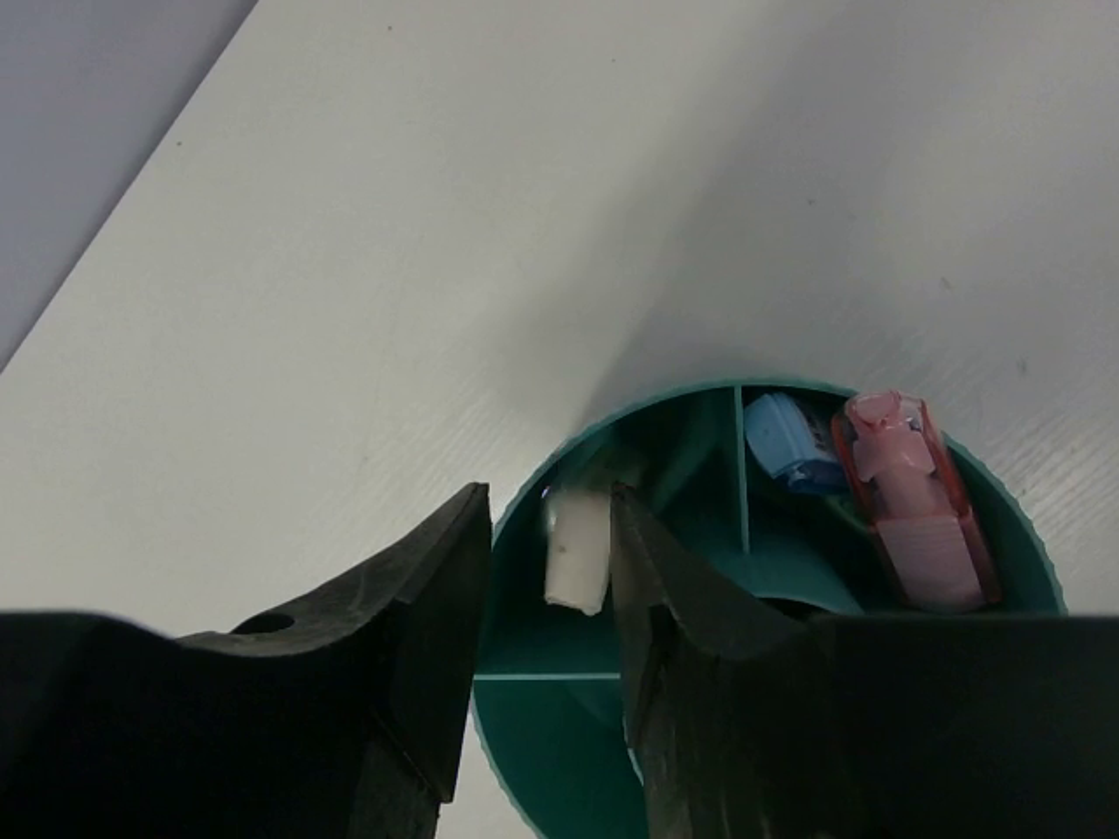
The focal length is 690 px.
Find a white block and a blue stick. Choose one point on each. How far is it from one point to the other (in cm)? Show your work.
White block: pixel (577, 551), depth ~ 17.8 cm
Blue stick: pixel (791, 443), depth ~ 16.1 cm
Offset in the image plane ~ 5.8 cm
Depth offset = 17.8 - 16.1 = 1.7 cm
Total distance = sqrt(offset in the image plane**2 + depth offset**2) = sqrt(5.8**2 + 1.7**2) = 6.0 cm
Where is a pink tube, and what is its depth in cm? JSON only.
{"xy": [910, 507], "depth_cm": 16.2}
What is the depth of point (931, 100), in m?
0.237
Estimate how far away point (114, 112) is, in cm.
25.6
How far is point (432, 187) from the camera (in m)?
0.262
